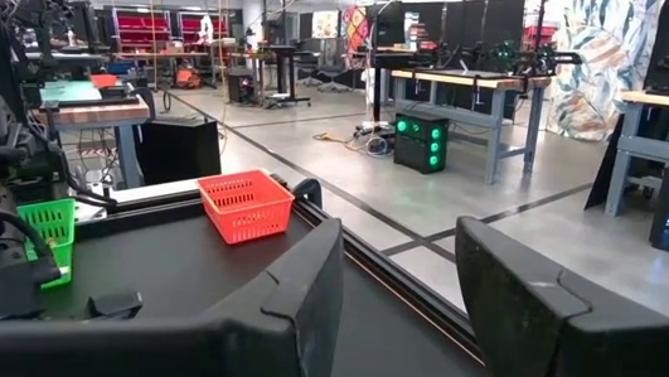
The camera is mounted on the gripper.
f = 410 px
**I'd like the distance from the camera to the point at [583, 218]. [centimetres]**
251.4

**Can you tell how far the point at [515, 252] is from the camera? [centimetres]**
7.9

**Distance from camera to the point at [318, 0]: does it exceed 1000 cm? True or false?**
false

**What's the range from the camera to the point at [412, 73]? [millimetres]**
3415

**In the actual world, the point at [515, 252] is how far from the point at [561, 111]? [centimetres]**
477.5

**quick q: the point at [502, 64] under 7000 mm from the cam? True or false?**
true

